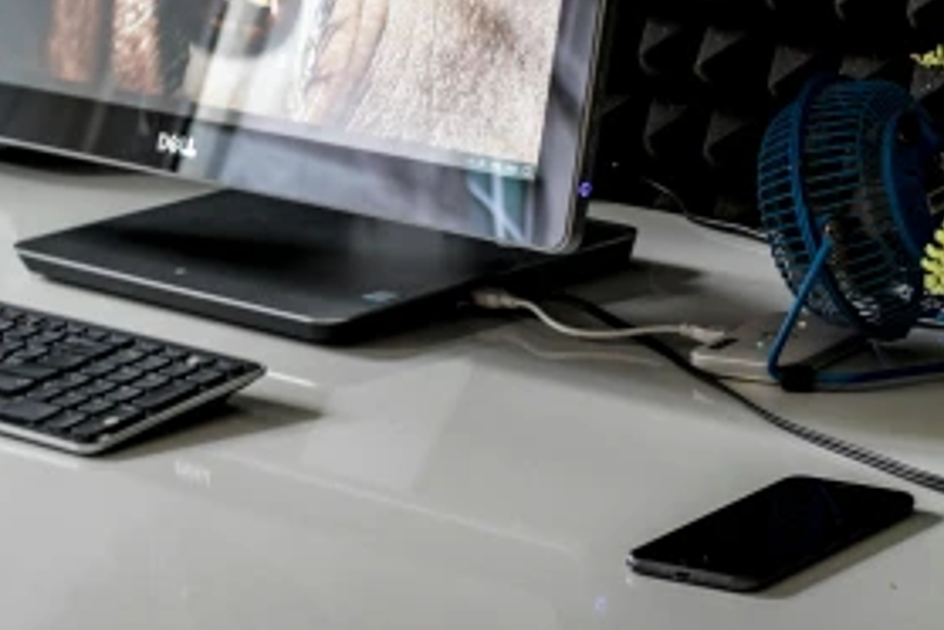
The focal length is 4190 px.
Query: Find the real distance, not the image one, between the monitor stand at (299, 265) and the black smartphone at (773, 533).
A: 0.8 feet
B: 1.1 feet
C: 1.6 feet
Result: C
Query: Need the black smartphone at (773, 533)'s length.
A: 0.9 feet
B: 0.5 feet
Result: B
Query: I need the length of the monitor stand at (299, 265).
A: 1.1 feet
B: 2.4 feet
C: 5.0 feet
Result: A
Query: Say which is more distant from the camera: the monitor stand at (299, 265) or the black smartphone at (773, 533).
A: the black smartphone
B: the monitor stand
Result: B
